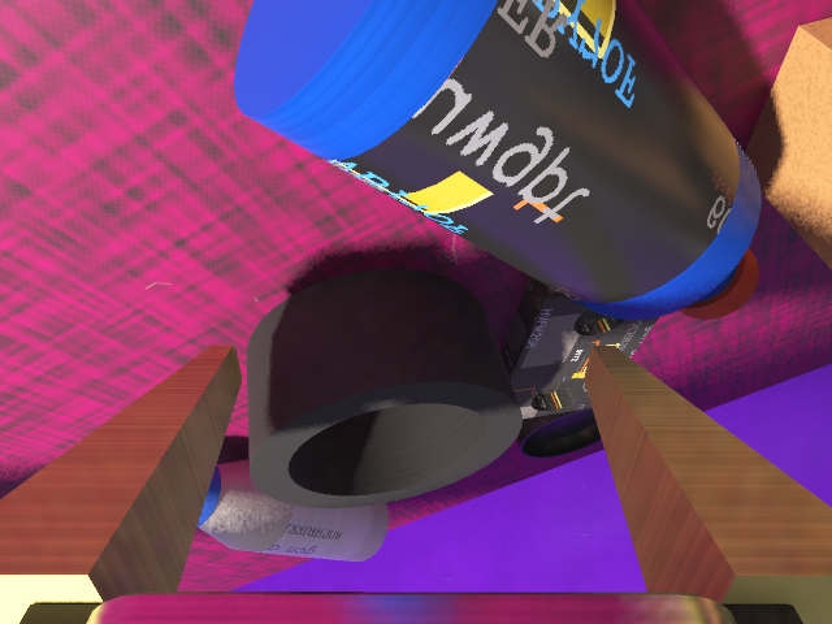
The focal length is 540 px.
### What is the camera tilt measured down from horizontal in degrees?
37

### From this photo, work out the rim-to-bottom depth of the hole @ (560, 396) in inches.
0.4

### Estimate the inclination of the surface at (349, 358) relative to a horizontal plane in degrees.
90

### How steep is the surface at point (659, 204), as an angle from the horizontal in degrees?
20

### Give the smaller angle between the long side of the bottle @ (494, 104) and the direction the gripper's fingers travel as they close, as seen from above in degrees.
42

